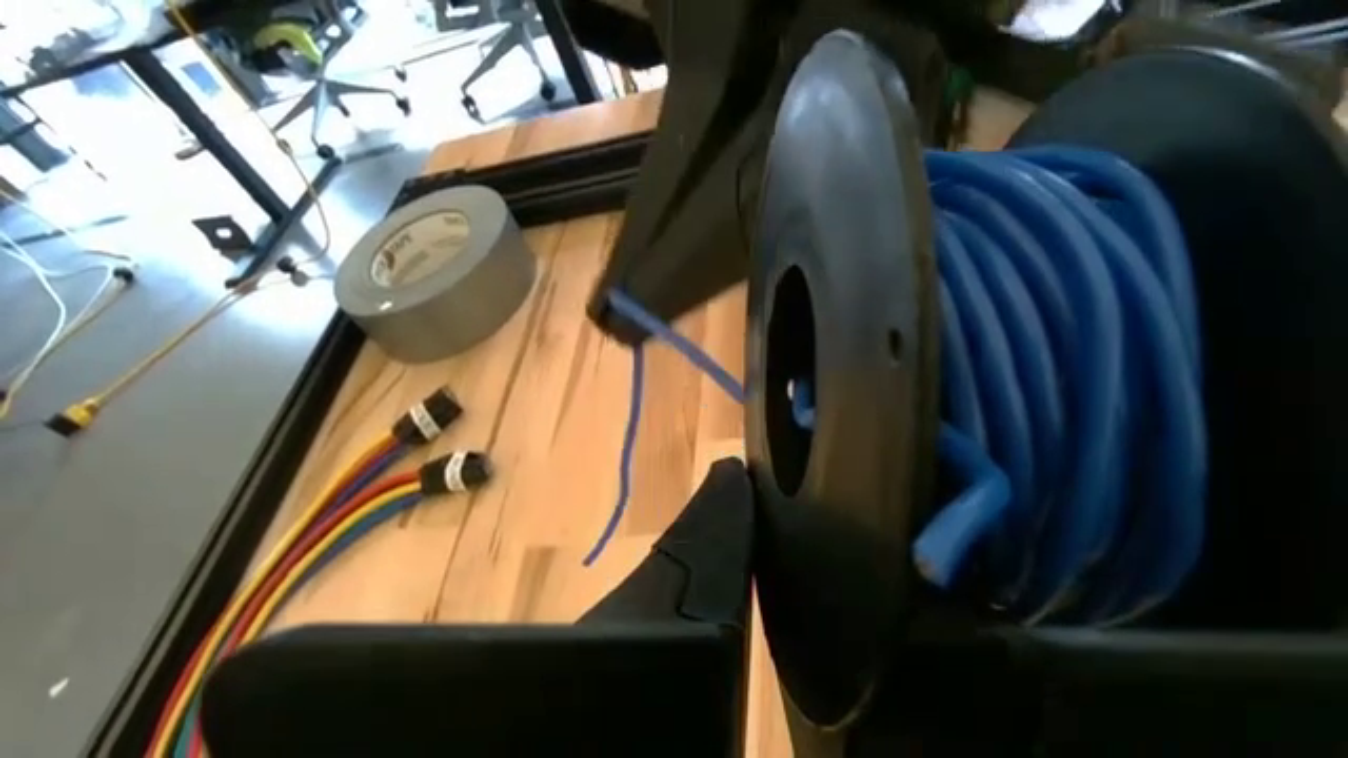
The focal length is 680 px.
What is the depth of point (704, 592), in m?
0.064
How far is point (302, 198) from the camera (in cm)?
279.0
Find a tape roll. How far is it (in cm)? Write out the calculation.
Position in the image: (437, 266)
Edge pixels: (358, 321), (519, 229)
Span in the image = sqrt((519 - 358)**2 + (321 - 229)**2) = 185 px
True span ~ 12.5 cm
Distance from the camera = focal length * true span / span in the image = 680 * 12.5 / 185 = 45.9 cm
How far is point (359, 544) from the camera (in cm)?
39.0
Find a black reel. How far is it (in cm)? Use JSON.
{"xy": [1191, 112], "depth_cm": 8.4}
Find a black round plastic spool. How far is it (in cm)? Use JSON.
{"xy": [845, 312], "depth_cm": 7.5}
